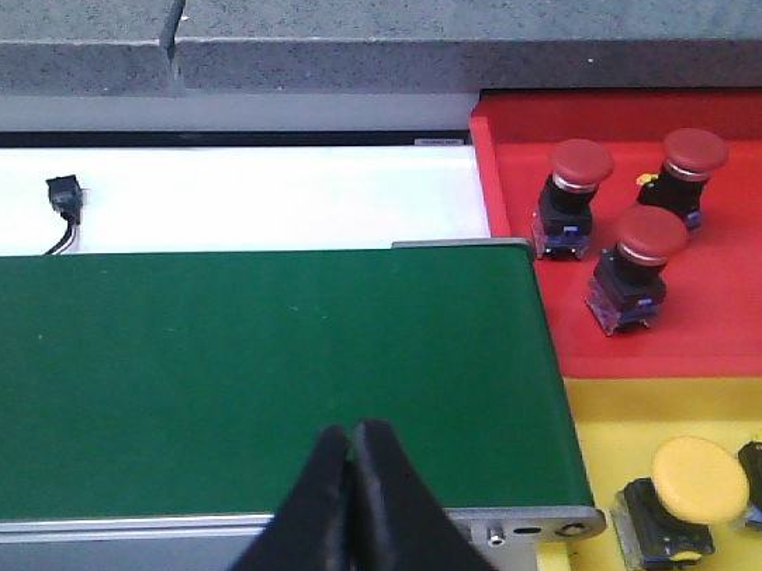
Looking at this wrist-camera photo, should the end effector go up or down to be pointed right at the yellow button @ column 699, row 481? Down.
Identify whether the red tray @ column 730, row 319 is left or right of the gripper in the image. Right.
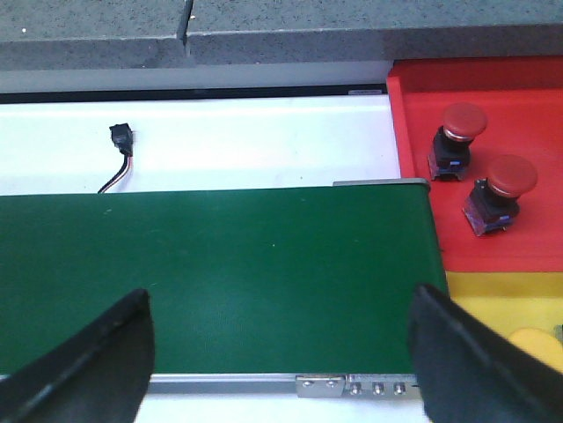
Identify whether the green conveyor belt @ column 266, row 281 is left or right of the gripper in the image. Left.
